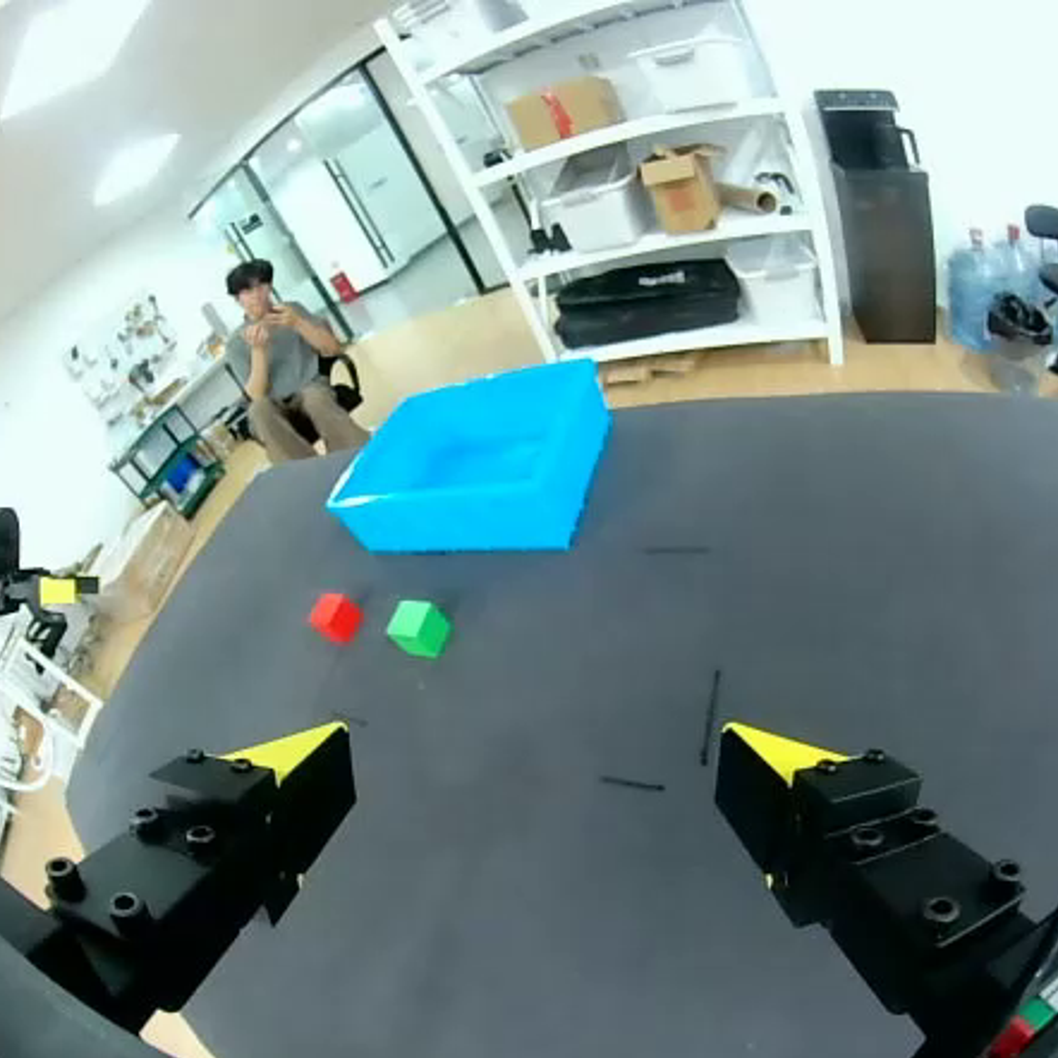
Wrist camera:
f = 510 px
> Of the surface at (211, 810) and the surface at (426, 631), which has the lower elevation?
the surface at (426, 631)
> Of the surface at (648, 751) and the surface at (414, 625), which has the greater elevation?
the surface at (414, 625)
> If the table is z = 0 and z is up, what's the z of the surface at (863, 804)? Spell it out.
eighteen centimetres
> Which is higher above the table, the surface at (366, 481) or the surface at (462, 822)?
the surface at (366, 481)
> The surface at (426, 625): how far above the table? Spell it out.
two centimetres
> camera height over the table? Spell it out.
twenty-seven centimetres
